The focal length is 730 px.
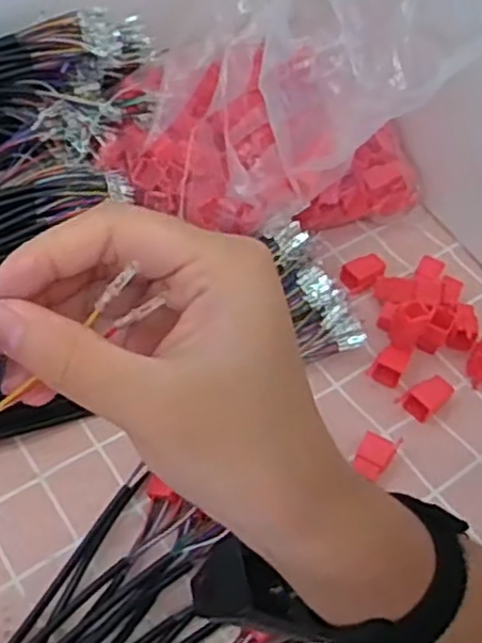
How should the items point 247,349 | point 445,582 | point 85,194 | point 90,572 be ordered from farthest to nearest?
point 85,194, point 90,572, point 445,582, point 247,349

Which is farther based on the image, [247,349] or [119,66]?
[119,66]

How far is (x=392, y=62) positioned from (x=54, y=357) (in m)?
0.36

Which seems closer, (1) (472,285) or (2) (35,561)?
(2) (35,561)

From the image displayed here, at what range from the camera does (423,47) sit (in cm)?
45.7

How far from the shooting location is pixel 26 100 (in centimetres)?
55.7

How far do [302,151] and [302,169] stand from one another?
0.01m

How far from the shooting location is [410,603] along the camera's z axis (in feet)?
0.83

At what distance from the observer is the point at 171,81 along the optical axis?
1.688 feet

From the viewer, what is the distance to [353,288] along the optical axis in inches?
21.15

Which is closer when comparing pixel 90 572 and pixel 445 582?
pixel 445 582

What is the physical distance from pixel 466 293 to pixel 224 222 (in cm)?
19.9

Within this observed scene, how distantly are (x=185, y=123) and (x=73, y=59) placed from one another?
10.7 cm

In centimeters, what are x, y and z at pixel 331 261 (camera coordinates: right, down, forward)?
(6.9, -4.6, 56.0)

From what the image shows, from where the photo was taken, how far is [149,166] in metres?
0.53

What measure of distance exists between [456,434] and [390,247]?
0.16m

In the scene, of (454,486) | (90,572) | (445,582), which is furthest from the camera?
(454,486)

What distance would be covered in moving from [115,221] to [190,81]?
13.94 inches

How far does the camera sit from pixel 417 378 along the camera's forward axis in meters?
0.50

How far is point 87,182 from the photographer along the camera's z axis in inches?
20.58

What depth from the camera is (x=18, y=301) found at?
18.9 centimetres

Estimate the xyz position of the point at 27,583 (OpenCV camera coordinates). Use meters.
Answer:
(-0.118, 0.145, 0.398)

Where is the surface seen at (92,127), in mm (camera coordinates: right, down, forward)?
(-116, -152, 566)
